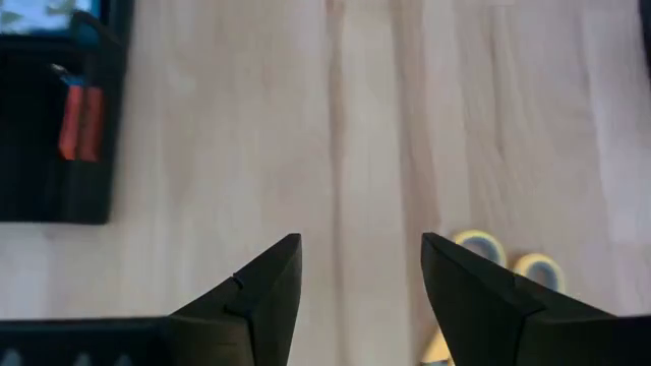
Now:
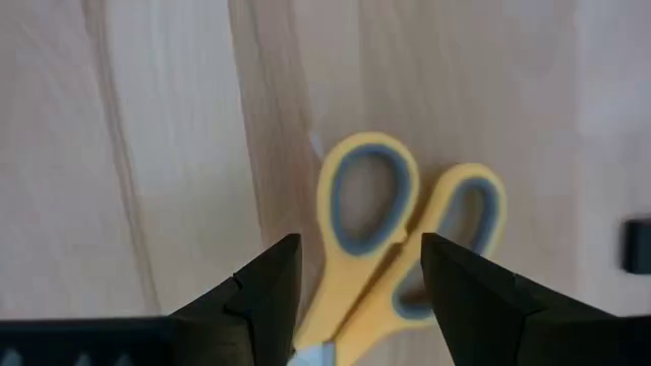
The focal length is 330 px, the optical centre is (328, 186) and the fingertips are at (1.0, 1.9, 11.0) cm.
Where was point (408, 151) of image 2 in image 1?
[497, 241]
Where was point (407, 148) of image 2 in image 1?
[496, 239]
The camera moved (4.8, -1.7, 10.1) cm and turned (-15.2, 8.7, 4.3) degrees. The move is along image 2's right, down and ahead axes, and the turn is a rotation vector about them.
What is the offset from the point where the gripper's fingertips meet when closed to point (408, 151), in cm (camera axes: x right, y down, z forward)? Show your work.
In image 1: (497, 241)
Lens distortion: small, but the shift is too small to rely on once the turn is undone
Depth ≈ 13.2 cm
Right of the camera = (x - centre x) * depth / focal length = (408 - 328) * 13.2 / 330 = 3.2 cm
Down from the camera = (y - centre y) * depth / focal length = (151 - 186) * 13.2 / 330 = -1.4 cm
From the fingertips = (right, down, depth) - fingertips = (3.2, -1.4, 13.2) - (1.0, 1.9, 11.0) = (2.2, -3.3, 2.2) cm
Is that point where the fingertips would close? no
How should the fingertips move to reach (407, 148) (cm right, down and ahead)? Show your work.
In image 1: (496, 239)
Lens distortion: small, but the shift is too small to rely on once the turn is undone
Depth ≈ 13.3 cm
Right of the camera = (x - centre x) * depth / focal length = (407 - 328) * 13.3 / 330 = 3.2 cm
Down from the camera = (y - centre y) * depth / focal length = (148 - 186) * 13.3 / 330 = -1.5 cm
From the fingertips = (right, down, depth) - fingertips = (3.2, -1.5, 13.3) - (1.0, 1.9, 11.0) = (2.2, -3.4, 2.3) cm
Is that point where the fingertips would close? no
